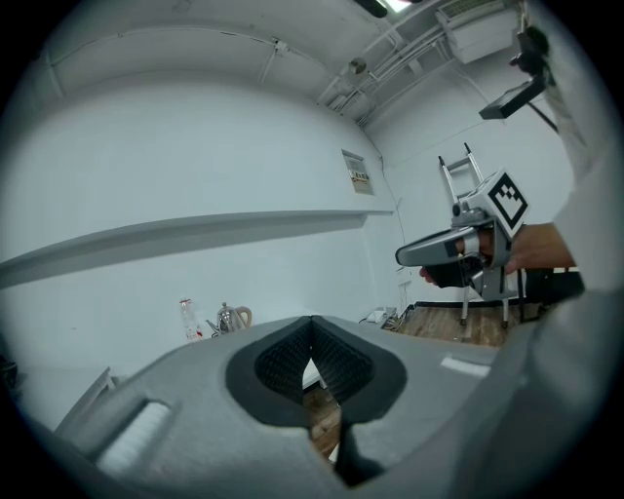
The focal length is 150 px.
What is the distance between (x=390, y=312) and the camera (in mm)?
1365

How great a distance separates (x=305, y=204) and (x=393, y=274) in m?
1.547

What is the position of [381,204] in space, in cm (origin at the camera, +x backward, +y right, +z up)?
(-183.5, 92.5, 59.6)

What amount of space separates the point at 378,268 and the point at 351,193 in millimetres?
949

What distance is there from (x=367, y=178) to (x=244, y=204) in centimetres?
166.6

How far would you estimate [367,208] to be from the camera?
159.0 cm

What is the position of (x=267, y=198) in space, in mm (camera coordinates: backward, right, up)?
(-925, -300, 332)

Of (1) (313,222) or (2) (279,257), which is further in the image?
(1) (313,222)

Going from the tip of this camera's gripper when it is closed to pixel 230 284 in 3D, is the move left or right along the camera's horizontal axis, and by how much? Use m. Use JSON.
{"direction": "left", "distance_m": 0.524}

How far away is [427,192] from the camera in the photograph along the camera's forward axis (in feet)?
5.592

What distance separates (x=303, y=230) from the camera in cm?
122.7

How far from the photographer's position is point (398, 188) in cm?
202.2

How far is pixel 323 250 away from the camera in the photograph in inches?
51.43

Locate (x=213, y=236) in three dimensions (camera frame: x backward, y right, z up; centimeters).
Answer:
(-82.5, -63.0, 7.6)

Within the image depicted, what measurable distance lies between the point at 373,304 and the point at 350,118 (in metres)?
3.011

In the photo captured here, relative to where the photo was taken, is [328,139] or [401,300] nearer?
[328,139]

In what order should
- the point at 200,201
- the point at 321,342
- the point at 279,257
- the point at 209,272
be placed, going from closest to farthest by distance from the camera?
1. the point at 321,342
2. the point at 200,201
3. the point at 209,272
4. the point at 279,257

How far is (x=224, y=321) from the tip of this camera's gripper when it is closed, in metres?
0.787

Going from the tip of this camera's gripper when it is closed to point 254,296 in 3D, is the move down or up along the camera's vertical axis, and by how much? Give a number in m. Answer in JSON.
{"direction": "down", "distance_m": 0.268}

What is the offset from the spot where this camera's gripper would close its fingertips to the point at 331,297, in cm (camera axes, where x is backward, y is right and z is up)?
(-116.1, 16.2, -38.9)

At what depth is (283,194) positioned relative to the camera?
100.1cm

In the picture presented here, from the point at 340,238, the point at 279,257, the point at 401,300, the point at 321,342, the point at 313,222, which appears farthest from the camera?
the point at 401,300

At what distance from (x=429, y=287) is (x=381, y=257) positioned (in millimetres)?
996

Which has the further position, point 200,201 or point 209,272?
point 209,272

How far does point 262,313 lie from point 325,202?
99.1 centimetres

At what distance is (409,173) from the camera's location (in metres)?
1.858

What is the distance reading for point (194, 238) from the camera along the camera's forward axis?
0.759 meters
